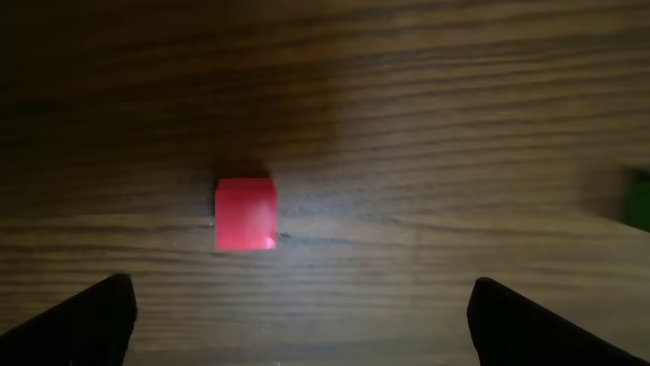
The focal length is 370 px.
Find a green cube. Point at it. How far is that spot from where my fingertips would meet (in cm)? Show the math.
Where the fingertips would meet: at (298, 299), depth ≈ 9.7 cm
Green cube: at (648, 199), depth ≈ 19.9 cm
Forward = object depth − fingertip depth = 19.9 − 9.7 = 10.2 cm
Right of the fingertips ≈ 19.2 cm
Down from the fingertips ≈ -1.6 cm
Straight-line distance = √(forward² + right² + down²) = √(10.2² + 19.2² + (-1.6)²) = 21.8 cm
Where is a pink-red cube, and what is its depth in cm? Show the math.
Position in the image: (246, 214)
Edges: (214, 210), (277, 210)
Span in the image = 277 − 214 = 63 px
Real span ≈ 2.7 cm
Depth = focal length × real span / span in the image = 370 × 2.7 / 63 = 15.9 cm
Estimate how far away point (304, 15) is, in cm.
17.0
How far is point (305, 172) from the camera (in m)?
0.183
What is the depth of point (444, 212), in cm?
19.6
